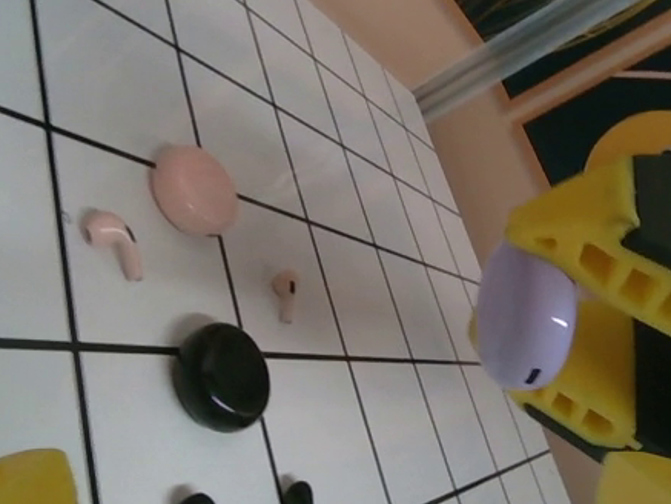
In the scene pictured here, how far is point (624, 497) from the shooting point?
0.285 feet

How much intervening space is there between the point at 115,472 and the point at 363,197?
35.8 cm

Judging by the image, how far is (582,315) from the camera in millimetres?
225

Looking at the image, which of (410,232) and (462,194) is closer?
(410,232)

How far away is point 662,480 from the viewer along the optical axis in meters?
0.080

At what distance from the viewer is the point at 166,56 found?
364 millimetres

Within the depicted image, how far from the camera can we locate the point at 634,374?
0.211 m

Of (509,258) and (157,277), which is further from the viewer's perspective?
(157,277)

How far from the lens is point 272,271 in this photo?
362 millimetres

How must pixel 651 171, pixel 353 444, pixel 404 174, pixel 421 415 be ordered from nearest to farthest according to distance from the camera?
pixel 651 171, pixel 353 444, pixel 421 415, pixel 404 174

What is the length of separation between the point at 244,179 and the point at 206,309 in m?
0.111

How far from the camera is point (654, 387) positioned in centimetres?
20.6

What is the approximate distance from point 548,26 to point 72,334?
0.793 metres

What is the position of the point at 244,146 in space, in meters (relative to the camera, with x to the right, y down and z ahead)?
(-0.059, -0.069, 0.397)

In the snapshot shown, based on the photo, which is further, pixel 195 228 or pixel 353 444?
pixel 353 444

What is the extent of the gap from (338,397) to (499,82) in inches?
25.69

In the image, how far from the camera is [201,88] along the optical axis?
15.09 inches

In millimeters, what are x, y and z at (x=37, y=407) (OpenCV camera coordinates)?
(-101, 53, 203)

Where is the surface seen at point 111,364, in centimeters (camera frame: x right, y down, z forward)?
(-8.8, 4.4, 23.6)

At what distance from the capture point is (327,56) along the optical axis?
61.7 centimetres

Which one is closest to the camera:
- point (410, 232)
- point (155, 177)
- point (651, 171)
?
point (651, 171)

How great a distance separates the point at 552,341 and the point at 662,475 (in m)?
0.090

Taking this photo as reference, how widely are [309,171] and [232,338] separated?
8.51 inches
